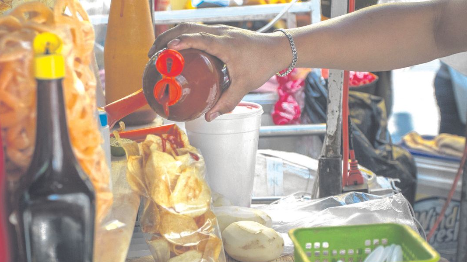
(1) Depth check: is the dark soy sauce bottle at 55,184 in front of the crumpled plastic bag at 336,212 from the camera's point of view? Return a boolean.
Solution: true
(2) Checking: how far is the white styrofoam cup from my camera right now? (in mm) No need to be exact. Digits only.
Solution: 1210
(3) Report the depth value at the point at 47,234. (in mm) No need to be exact. Digits only.
Solution: 701
(4) I wonder if the point at 236,255 is further away from the camera than the point at 118,24. Return a boolean.
Solution: false
(5) If you stretched a string from the crumpled plastic bag at 336,212 straight to the white styrofoam cup at 229,149, how long would it be? (in mm) No need to be exact. Digits only.
Solution: 186
(6) Depth of the point at 453,10 from the viewer? (in mm) No need to be exact. Digits only.
Solution: 1179
(7) Checking: how far is the snack packaging at 178,214 from the dark soy sauce bottle at 55,184? (in mm) No need to be exact. Digits only.
Solution: 290
(8) What is the depth value of the snack packaging at 178,214? (in mm) No need to be exact. Digits only.
Solution: 961
